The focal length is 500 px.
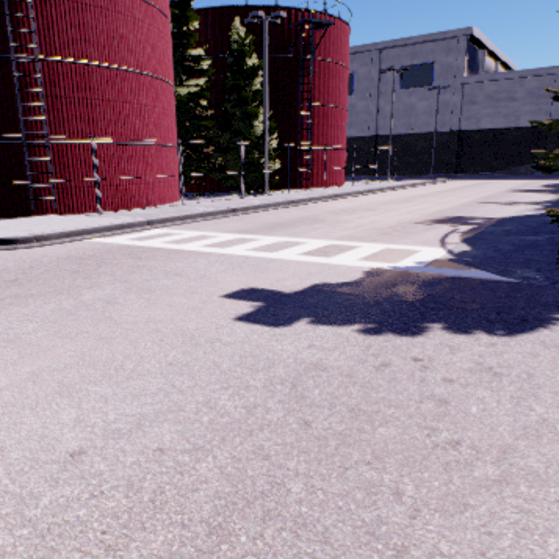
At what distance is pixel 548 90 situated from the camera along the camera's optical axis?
426 inches

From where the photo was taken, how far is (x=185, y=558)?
8.06ft

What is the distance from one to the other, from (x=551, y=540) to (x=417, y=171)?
6684 centimetres

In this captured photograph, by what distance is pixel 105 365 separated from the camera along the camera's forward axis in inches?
195

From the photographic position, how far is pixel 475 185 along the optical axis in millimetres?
41320

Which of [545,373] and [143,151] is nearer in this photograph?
[545,373]

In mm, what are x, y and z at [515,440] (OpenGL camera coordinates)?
(1665, -1163, -3689)

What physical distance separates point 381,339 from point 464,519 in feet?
10.00

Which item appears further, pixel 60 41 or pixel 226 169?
pixel 226 169

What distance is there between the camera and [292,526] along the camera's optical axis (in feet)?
8.92

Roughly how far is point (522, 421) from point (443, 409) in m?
0.55

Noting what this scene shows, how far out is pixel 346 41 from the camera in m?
41.3

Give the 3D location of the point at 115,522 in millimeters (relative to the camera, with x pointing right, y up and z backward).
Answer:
(-942, -1387, -2693)

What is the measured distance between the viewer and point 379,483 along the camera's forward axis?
3.14 meters

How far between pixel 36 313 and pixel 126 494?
464cm

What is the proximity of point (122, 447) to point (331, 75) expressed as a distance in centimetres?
3986

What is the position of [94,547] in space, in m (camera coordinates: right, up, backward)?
(-0.99, -1.43, -2.50)

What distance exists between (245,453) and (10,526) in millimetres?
1524

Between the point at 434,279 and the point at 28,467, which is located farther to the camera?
the point at 434,279

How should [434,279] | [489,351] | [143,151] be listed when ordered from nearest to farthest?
1. [489,351]
2. [434,279]
3. [143,151]

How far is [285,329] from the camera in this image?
6132 millimetres

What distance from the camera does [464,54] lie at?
6073 centimetres

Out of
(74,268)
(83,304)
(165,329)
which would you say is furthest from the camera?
(74,268)
